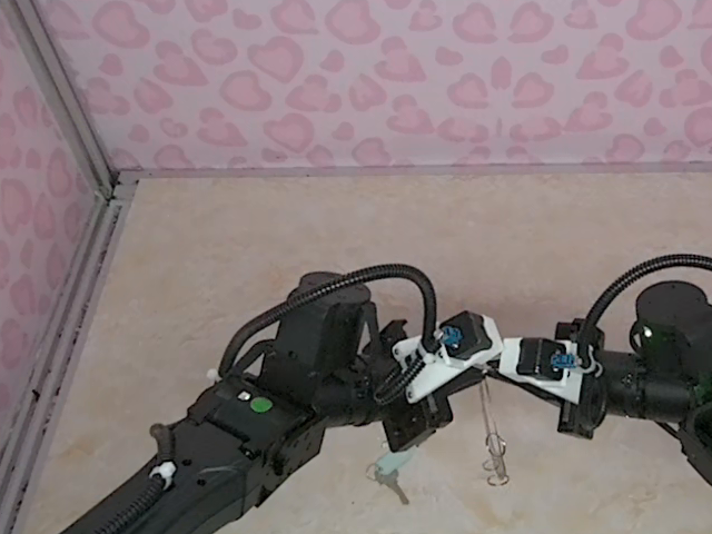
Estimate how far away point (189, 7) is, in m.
1.059
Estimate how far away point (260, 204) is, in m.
1.212
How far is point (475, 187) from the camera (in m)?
1.222
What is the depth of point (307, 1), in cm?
105.9
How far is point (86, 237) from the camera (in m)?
1.226
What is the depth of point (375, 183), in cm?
122.7
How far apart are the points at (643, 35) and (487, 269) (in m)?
0.372
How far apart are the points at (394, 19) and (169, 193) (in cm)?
43.0
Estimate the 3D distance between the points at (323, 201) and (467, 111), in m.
0.246
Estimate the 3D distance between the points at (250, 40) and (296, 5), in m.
0.085
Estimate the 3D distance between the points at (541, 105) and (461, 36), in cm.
16.0
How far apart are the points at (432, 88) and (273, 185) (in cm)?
28.0
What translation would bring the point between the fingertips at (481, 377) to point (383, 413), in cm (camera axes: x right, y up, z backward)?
-8.4, -1.4, 9.4
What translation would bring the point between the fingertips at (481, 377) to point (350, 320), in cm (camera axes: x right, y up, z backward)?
-10.3, 6.8, 15.1
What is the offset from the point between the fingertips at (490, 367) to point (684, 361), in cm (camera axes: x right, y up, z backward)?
14.9, 2.6, 13.9
